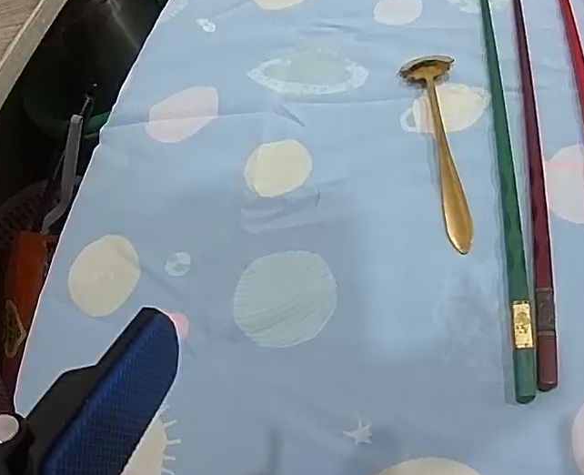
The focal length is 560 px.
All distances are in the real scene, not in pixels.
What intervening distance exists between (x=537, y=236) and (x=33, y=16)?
0.33 m

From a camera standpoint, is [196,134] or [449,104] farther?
[196,134]

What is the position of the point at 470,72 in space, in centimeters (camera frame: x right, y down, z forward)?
(9.1, -8.4, 26.8)

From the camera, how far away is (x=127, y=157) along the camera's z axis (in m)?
0.32

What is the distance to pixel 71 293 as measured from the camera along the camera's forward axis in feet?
0.94

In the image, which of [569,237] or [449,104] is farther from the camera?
[449,104]

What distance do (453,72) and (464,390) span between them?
0.16 metres

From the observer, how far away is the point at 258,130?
0.30m

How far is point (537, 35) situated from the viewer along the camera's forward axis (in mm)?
265

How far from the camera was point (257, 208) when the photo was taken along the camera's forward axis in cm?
27.1

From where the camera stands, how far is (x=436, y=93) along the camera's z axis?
10.47 inches

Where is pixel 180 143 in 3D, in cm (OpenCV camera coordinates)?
(-6.4, -5.1, 31.1)

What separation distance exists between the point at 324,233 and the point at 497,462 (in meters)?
0.12

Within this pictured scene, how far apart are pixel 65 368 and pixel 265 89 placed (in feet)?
0.62

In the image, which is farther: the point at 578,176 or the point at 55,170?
the point at 55,170

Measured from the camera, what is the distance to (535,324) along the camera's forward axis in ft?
0.65

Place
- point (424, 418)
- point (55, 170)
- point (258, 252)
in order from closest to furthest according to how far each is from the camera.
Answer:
1. point (424, 418)
2. point (258, 252)
3. point (55, 170)

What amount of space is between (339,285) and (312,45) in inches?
6.13

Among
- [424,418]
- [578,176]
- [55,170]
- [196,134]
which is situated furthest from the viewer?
[55,170]

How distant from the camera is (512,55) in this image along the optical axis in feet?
0.87

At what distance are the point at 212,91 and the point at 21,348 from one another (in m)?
0.29

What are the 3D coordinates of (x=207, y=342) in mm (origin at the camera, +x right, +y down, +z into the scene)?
(-38, 47, 244)

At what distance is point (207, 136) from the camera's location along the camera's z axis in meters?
0.31
